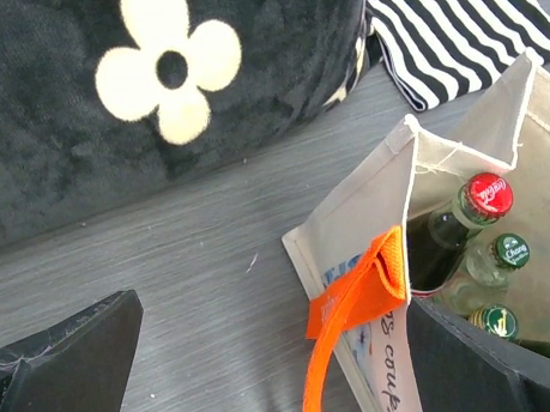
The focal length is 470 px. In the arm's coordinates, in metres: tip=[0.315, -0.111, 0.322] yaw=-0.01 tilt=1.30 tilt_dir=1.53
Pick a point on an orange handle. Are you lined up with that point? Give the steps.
Orange handle: pixel (373, 289)
Spot straight below the gripper: (234, 405)
Gap right in the picture ≈ 0.069 m
Gap up in the picture ≈ 0.044 m
Picture right, in the arm's axes = (cos(yaw), sin(yaw)) = (cos(-0.01), sin(-0.01)) = (1.000, -0.010)
Picture up, in the arm's axes = (-sin(yaw), cos(yaw)) = (0.010, 1.000)
Move = gap right × picture right + gap up × picture up = 0.069 × (1.000, -0.010) + 0.044 × (0.010, 1.000) = (0.069, 0.043) m
Target = tip + move = (0.315, -0.111) + (0.069, 0.043) = (0.384, -0.068) m
Length of the move = √(0.069² + 0.043²) = 0.081 m
Lined up (within 0.02 m)? 0.081 ≥ 0.02, so no
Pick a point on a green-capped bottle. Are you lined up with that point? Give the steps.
Green-capped bottle: pixel (493, 319)
Spot straight below the gripper: (234, 405)
Gap right in the picture ≈ 0.153 m
Gap up in the picture ≈ 0.036 m
Picture right, in the arm's axes = (cos(yaw), sin(yaw)) = (cos(-0.01), sin(-0.01)) = (1.000, -0.010)
Picture up, in the arm's axes = (-sin(yaw), cos(yaw)) = (0.010, 1.000)
Move = gap right × picture right + gap up × picture up = 0.153 × (1.000, -0.010) + 0.036 × (0.010, 1.000) = (0.153, 0.034) m
Target = tip + move = (0.315, -0.111) + (0.153, 0.034) = (0.468, -0.077) m
Length of the move = √(0.153² + 0.034²) = 0.157 m
Lined up (within 0.02 m)? 0.157 ≥ 0.02, so no
